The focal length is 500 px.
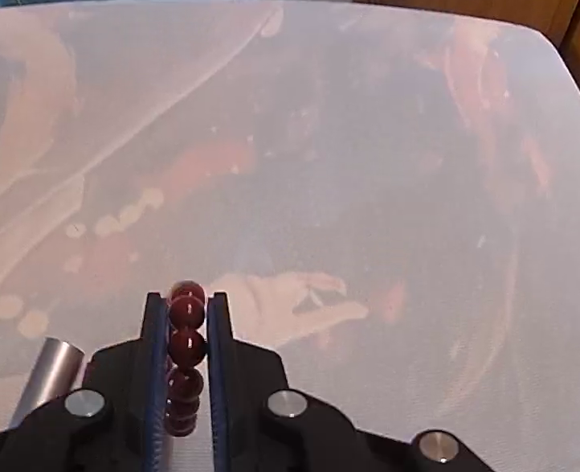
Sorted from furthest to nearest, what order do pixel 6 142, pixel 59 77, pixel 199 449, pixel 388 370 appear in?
pixel 59 77
pixel 6 142
pixel 388 370
pixel 199 449

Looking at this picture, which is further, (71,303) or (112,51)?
(112,51)

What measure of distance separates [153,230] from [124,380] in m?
0.148

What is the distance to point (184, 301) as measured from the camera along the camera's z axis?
0.123 metres

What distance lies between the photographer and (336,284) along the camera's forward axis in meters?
0.220

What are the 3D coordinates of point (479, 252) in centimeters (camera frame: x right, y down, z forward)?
(9.6, 1.0, 23.4)

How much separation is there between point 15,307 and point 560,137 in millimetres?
328

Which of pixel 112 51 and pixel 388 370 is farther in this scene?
pixel 112 51

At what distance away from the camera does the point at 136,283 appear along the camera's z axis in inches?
8.35

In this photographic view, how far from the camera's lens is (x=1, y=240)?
0.706 ft

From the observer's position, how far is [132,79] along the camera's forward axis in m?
0.282

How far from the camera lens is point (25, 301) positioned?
0.201 meters

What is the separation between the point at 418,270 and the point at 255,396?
0.156m

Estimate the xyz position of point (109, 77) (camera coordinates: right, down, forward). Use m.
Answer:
(-0.112, -0.099, 0.282)

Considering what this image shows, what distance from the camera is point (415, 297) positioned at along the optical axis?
0.720 ft

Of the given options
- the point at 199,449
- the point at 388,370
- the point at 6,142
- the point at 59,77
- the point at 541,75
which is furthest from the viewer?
the point at 541,75

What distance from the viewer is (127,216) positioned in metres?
0.230

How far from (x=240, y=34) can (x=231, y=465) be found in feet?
0.971

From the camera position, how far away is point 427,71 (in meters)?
0.304

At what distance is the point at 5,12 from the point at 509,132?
388 millimetres

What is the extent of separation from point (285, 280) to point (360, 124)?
0.351 ft

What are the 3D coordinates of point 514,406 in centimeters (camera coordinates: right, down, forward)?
(10.2, 7.6, 19.3)

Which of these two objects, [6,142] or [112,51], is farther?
[112,51]
